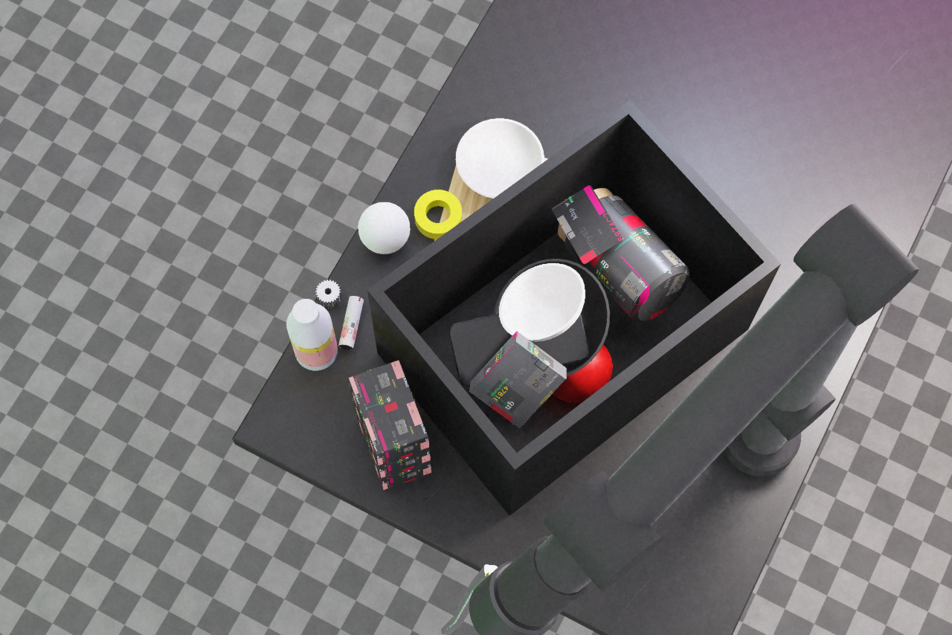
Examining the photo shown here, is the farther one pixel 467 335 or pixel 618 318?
pixel 618 318

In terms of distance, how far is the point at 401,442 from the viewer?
5.771ft

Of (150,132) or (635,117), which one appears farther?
(150,132)

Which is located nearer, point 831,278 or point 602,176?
point 831,278

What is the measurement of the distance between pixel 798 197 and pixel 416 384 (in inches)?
22.14

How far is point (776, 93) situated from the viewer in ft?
6.870

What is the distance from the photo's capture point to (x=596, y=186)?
197.6cm

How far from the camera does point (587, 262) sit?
1862 mm

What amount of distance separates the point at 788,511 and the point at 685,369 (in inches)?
8.19

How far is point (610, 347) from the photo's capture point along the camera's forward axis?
1.969 metres

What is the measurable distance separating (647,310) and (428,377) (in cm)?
27.0

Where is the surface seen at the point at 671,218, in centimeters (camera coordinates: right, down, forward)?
(23.6, -12.0, 192.7)

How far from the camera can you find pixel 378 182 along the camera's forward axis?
2984 mm

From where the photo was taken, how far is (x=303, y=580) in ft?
8.955

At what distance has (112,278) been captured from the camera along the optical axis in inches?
114.79

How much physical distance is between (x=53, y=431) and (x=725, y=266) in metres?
1.425

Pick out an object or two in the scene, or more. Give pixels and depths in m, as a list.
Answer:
- ball [384,227]: 1.958 m

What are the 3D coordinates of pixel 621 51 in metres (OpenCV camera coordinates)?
(0.193, -0.352, 2.114)
